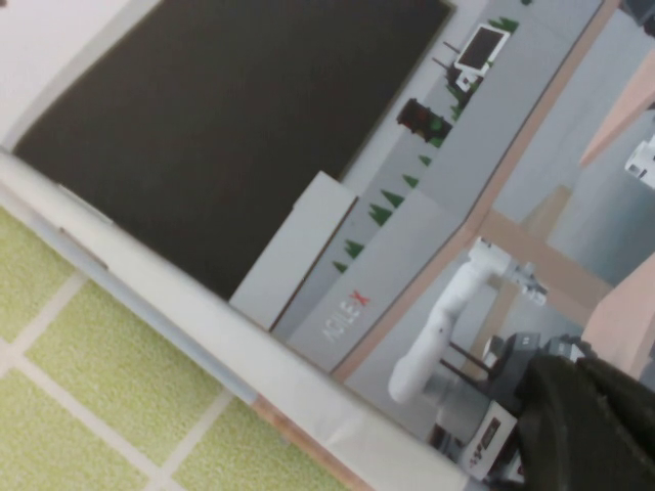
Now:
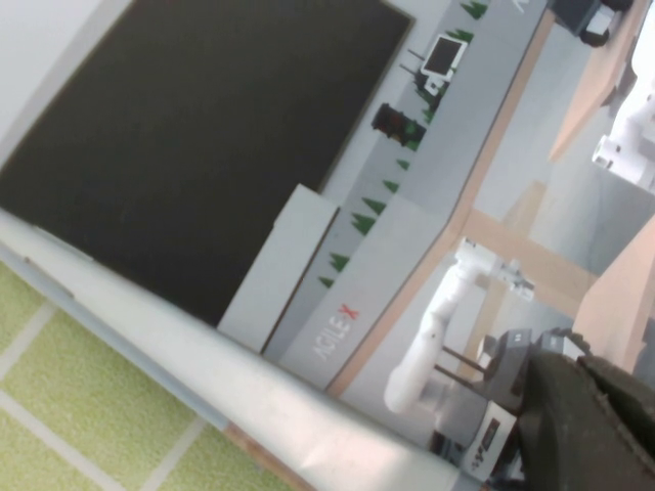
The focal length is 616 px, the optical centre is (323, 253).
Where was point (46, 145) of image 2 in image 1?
[45, 137]
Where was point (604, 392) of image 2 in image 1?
on the gripper
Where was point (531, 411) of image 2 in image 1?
on the gripper
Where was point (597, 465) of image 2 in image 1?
on the gripper
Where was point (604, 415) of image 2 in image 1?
on the gripper
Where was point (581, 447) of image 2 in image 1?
on the gripper
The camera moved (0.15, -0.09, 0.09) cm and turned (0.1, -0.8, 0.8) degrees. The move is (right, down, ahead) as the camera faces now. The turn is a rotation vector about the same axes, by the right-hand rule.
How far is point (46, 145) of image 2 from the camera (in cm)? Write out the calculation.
Match in image 1: (45, 137)
Lens distortion: small
Without the rotation = (45, 137) rotated by (-0.1, 0.8, -0.8) degrees = (54, 143)
Parallax in x = 54 - 46 = 8 px, too small to triangulate
Depth: about 15.1 cm
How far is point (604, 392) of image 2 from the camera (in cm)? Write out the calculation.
Match in image 1: it moves with the camera, so can't triangulate
Depth: about 9.7 cm
